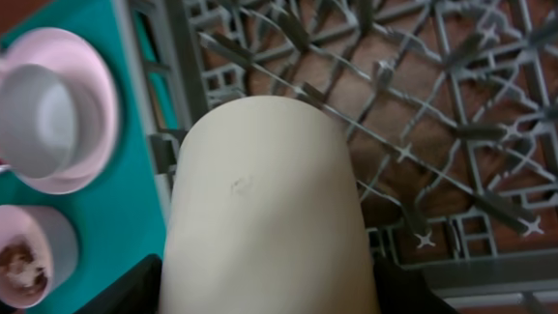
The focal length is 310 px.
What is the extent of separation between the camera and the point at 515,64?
227mm

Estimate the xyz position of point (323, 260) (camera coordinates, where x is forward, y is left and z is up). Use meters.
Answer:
(0.075, -0.011, -0.025)

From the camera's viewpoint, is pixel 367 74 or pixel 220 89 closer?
pixel 367 74

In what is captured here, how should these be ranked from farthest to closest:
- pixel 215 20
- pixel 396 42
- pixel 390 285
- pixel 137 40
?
pixel 215 20
pixel 396 42
pixel 137 40
pixel 390 285

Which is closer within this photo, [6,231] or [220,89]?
[220,89]

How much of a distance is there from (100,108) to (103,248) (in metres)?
0.166

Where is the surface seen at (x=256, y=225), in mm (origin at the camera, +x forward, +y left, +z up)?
(76, 5, -17)

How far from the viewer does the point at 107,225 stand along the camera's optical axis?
1.174ft

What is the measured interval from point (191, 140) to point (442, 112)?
0.214 meters

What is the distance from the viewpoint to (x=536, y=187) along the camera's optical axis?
23.2cm

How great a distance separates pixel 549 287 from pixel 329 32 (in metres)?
0.234

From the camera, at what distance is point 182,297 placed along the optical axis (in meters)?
0.074

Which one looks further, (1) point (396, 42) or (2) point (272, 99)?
(1) point (396, 42)

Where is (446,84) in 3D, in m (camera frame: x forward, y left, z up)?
(0.243, -0.127, 0.055)

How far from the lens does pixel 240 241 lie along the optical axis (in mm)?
74

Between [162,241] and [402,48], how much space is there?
30.0cm

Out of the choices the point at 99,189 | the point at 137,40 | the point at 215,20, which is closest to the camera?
the point at 137,40

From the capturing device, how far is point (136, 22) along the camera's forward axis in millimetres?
227

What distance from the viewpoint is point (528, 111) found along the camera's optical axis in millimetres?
230

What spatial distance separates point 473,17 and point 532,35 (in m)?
0.039

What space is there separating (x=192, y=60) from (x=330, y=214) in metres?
0.245

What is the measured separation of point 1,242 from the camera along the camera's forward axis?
369mm

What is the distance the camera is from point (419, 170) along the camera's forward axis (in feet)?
0.837
